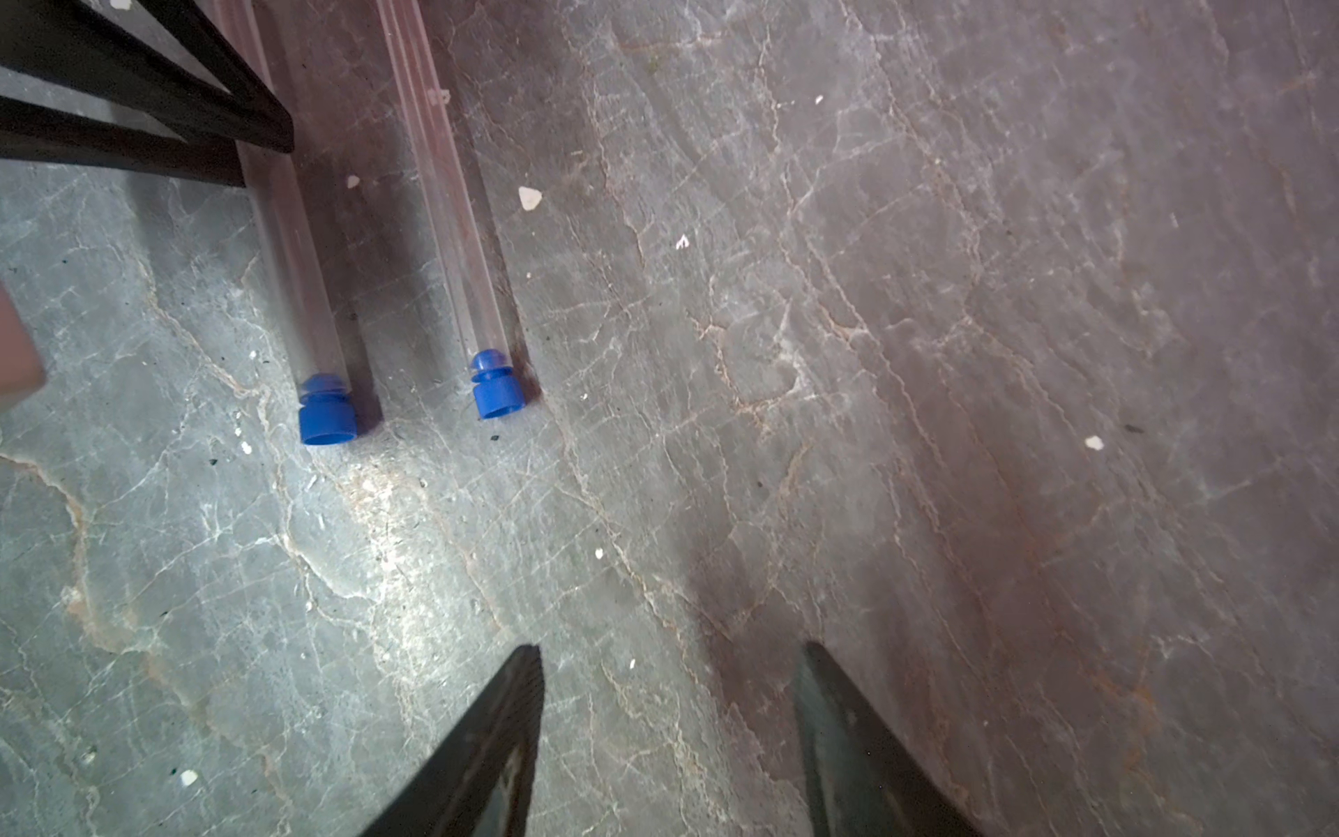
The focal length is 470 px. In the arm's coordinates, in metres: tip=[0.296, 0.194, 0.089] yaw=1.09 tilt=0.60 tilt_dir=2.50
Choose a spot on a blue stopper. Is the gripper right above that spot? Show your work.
Blue stopper: pixel (499, 396)
Spot straight below the gripper: (641, 591)
Error right in the image ≈ -0.050 m
Error up in the image ≈ 0.063 m
Image right, in the arm's axes = (cos(yaw), sin(yaw)) = (cos(1.09), sin(1.09)) = (0.462, 0.887)
Image up, in the arm's axes = (-sin(yaw), cos(yaw)) = (-0.887, 0.462)
Move = error right · image right + error up · image up = -0.050 · (0.462, 0.887) + 0.063 · (-0.887, 0.462) = (-0.079, -0.015) m
New position = tip + move = (0.296, 0.194) + (-0.079, -0.015) = (0.217, 0.179) m
Distance to move = √((-0.079)² + (-0.015)²) = 0.080 m
Lined up (within 0.02 m)? 0.080 ≥ 0.02, so no
